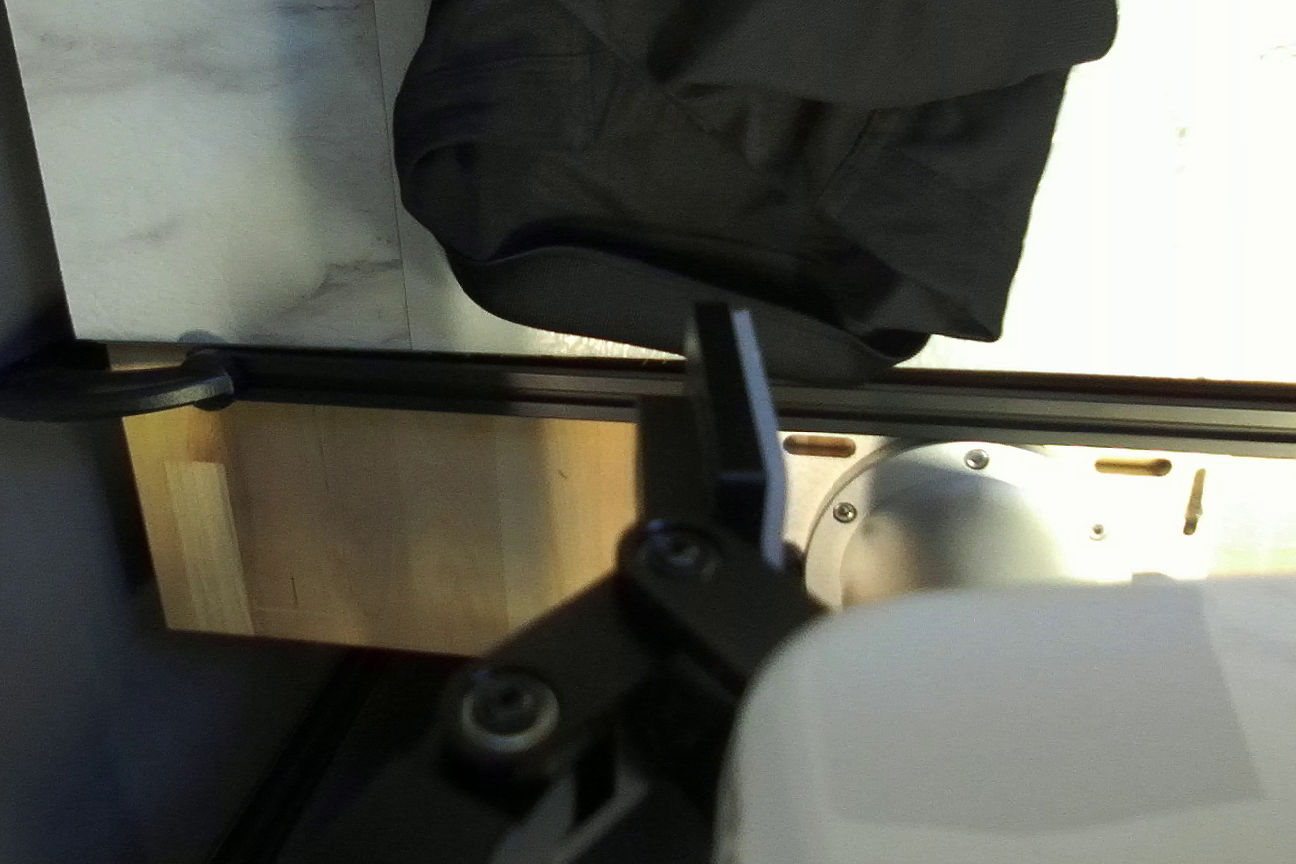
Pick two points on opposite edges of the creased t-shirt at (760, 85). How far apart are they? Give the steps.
Actual size: about 21.4 cm
Opposite edges: (404, 85), (1063, 85)
Size in the image = 1063 - 404 = 659 px
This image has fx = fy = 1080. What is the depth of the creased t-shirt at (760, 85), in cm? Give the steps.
Depth = focal length * actual size / size in the image = 1080 * 21.4 / 659 = 35.1 cm
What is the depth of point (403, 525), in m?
0.495
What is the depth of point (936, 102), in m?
0.350
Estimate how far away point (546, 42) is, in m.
0.355
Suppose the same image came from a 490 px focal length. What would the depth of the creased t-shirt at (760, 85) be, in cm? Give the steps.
Depth = focal length * actual size / size in the image = 490 * 21.4 / 659 = 15.9 cm
